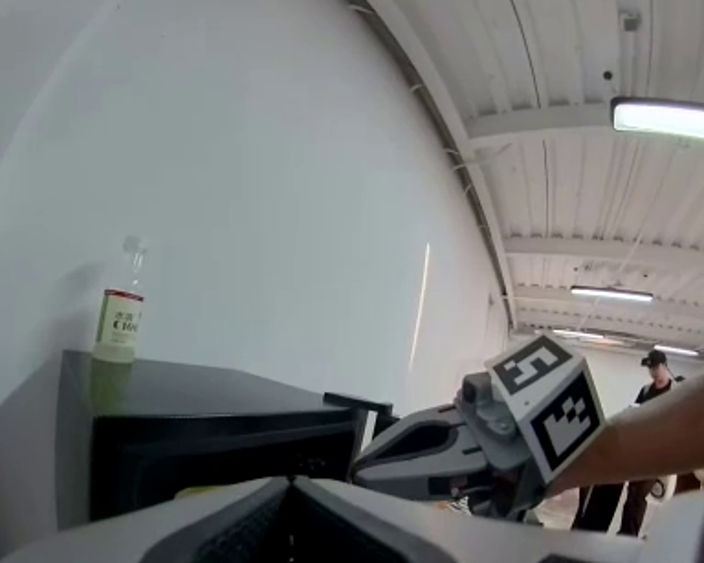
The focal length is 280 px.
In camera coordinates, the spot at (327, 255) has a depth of 88.6 cm.
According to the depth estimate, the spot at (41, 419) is 23.2 cm from the camera.
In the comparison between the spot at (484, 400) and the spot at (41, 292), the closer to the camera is the spot at (484, 400).
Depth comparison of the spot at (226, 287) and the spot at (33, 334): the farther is the spot at (226, 287).
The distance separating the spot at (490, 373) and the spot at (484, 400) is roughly 2.4 cm.
